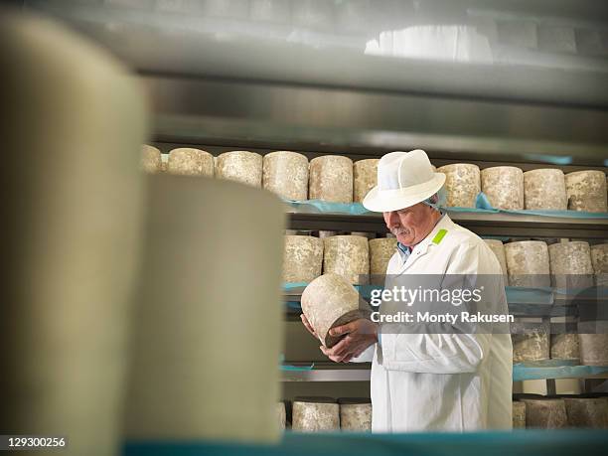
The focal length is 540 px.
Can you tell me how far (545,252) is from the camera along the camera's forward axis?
250cm

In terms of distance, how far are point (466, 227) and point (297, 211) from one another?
1.04 metres

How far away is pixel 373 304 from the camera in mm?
2305

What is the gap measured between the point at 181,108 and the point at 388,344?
1683 millimetres

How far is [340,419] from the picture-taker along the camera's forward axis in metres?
2.27

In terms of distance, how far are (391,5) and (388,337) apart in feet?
5.43

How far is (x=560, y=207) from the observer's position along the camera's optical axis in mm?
2559

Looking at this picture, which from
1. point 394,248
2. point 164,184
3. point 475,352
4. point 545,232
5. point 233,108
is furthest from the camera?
point 545,232

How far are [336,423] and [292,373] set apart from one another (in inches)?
10.8

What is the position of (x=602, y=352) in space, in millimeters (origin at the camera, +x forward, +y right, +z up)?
(2484, 1375, -572)

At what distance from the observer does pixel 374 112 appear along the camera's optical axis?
29 centimetres

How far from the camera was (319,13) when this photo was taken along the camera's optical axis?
13.1 inches

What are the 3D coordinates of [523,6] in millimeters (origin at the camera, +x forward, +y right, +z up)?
(324, 132, 133)

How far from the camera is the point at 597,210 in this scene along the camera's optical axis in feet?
8.52

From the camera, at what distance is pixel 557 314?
256cm

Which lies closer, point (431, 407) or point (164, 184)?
point (164, 184)

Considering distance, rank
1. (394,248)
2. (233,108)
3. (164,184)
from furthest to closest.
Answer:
(394,248) > (233,108) > (164,184)

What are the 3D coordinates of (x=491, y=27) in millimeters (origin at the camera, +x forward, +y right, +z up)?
(327, 114, 122)

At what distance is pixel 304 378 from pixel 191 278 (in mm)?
2172

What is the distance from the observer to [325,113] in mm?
293

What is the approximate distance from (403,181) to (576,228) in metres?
1.53

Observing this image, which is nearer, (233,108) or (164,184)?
(164,184)

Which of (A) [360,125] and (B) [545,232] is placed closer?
(A) [360,125]
